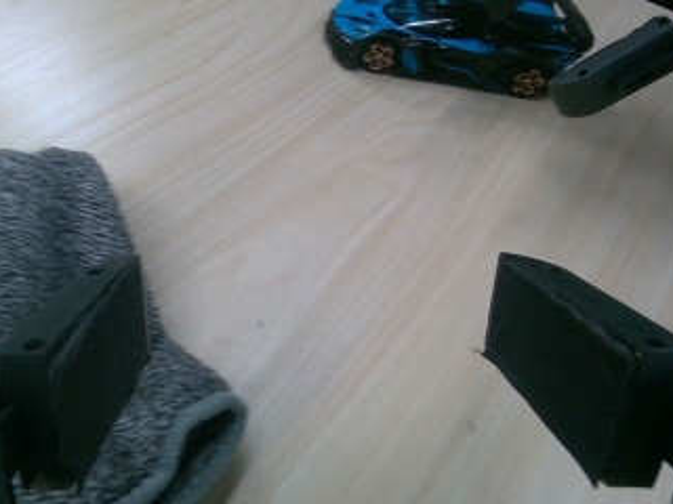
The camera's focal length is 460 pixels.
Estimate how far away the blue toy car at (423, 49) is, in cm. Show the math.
Physical span ~ 14.1 cm
Opposite edges: (333, 49), (587, 49)
Apparent span = 587 - 333 = 254 px
Distance from the camera = focal length * physical span / apparent span = 460 * 14.1 / 254 = 25.5 cm
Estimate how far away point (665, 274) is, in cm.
21.2
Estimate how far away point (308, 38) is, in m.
0.29
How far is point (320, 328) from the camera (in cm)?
18.2
